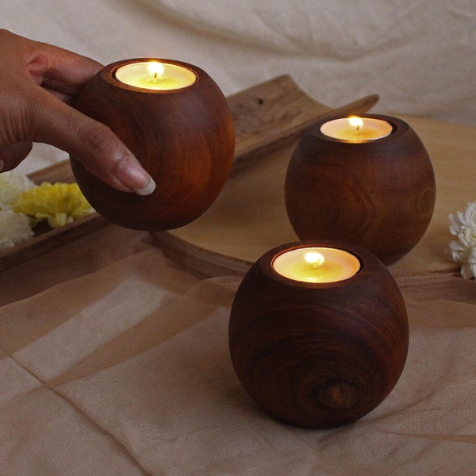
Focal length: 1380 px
depth to the yellow chrysanthemum flower located at column 53, row 203 (mm) = 763
the spherical tea light holder located at column 319, row 333 to the yellow chrysanthemum flower located at column 53, row 203 dist (mm) = 246
greater camera distance (pixel column 206, row 248, the spherical tea light holder located at column 319, row 333) = pixel column 206, row 248
distance from camera to pixel column 291, row 307 (mm) = 570
pixel column 206, row 248 to pixel column 135, row 25 straight line (mm) = 354
depth of pixel column 135, row 25 (mm) = 1038
sensor-to-pixel column 389, row 256 distance (mm) = 705
